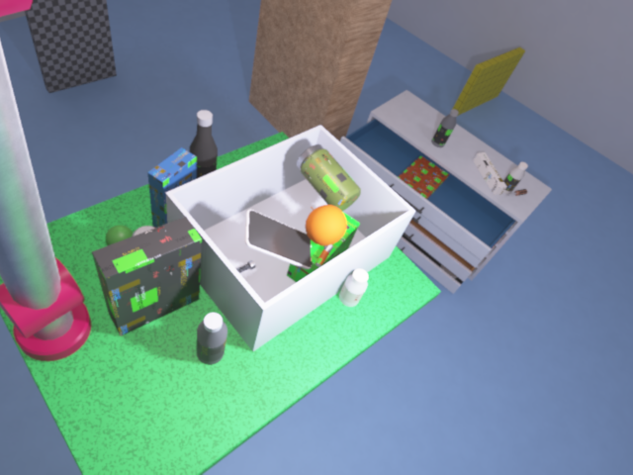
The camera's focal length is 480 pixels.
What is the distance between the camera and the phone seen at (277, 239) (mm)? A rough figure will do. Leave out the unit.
908
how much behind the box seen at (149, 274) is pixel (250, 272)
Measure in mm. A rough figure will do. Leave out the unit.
236
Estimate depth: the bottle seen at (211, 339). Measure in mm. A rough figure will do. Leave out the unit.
819
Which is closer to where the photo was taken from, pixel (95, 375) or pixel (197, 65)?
pixel (95, 375)
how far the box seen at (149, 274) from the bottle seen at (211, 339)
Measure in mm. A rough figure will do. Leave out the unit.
151
